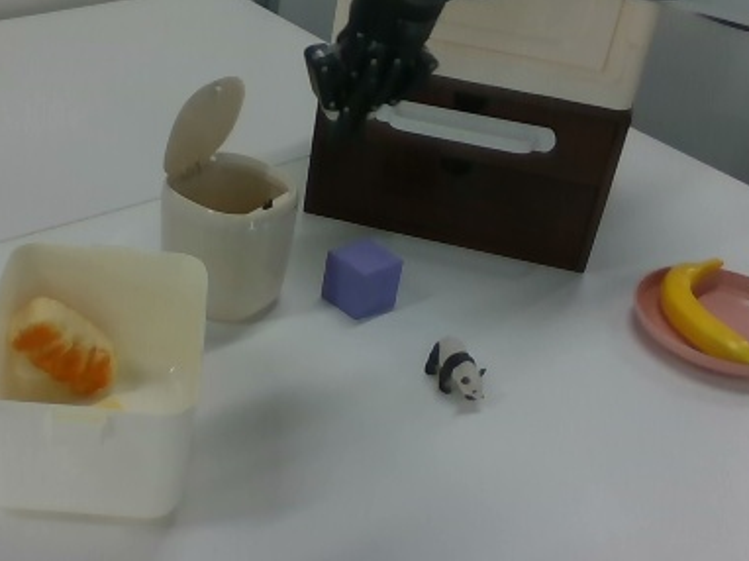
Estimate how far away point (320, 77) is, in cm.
103.8
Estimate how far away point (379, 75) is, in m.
1.066
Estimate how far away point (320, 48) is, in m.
1.030
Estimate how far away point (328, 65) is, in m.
1.031
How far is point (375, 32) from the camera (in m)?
1.004
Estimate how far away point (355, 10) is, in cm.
101.3
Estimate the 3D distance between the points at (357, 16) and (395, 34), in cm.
3.6
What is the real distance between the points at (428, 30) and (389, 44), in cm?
3.5
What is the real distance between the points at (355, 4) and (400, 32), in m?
0.047
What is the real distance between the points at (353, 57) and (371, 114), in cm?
8.1
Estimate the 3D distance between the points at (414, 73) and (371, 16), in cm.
10.3
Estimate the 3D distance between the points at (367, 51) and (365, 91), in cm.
7.0
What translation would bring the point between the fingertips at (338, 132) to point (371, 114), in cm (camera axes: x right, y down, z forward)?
2.9, -1.4, -2.0
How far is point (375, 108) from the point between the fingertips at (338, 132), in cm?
4.5
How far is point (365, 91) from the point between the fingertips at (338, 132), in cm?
4.7
